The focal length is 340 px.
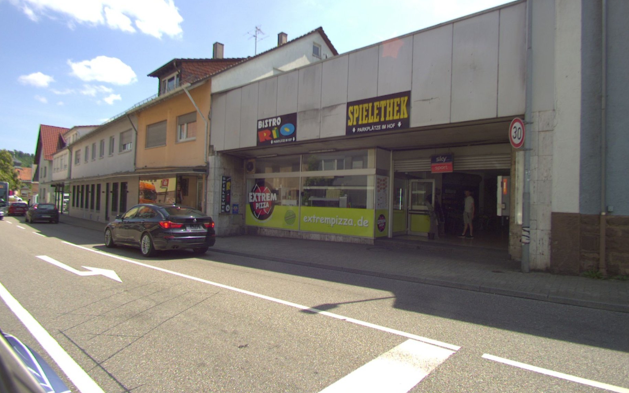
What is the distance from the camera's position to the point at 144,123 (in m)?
19.4

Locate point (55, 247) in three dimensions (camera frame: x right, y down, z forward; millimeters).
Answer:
(-8679, 1668, 11397)

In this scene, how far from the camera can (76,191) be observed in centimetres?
3168

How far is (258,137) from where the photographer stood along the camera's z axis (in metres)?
12.9

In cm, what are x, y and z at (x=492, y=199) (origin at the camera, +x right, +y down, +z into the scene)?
(918, 15, 1790)

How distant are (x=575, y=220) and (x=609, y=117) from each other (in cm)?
196

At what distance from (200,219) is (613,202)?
29.9ft

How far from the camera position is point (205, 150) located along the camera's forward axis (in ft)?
49.3

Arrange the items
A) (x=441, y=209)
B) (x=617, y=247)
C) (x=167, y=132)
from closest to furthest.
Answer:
1. (x=617, y=247)
2. (x=441, y=209)
3. (x=167, y=132)

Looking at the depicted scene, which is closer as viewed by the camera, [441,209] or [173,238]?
[173,238]

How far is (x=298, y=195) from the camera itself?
13.8 m

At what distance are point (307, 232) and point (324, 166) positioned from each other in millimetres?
5287

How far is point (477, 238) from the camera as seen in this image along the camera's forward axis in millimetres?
13412

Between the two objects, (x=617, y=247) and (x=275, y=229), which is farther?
(x=275, y=229)

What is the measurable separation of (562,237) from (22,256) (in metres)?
13.1

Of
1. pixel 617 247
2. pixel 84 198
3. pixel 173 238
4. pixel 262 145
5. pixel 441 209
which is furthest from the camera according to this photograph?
pixel 84 198

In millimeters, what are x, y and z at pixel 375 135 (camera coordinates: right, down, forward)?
(1792, -1746, 10121)

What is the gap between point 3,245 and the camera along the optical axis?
11556mm

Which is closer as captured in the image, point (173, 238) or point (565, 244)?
point (565, 244)

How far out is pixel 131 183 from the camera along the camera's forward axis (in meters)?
20.2

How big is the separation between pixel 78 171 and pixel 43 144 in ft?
69.0

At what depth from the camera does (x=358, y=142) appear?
434 inches

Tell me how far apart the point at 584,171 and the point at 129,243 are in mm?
11765
